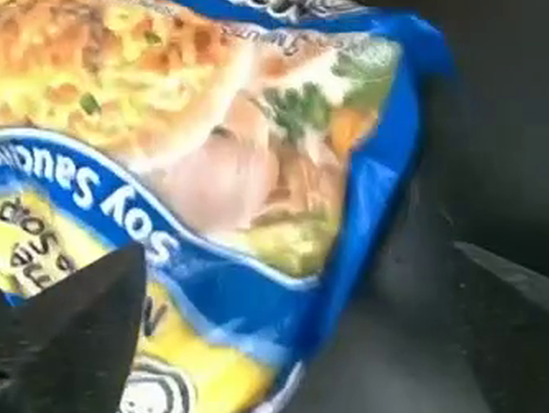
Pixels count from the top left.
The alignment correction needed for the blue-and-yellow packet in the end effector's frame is 0.03 m left and 0.03 m up.
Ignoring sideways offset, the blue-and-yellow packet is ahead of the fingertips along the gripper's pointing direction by 0.02 m.
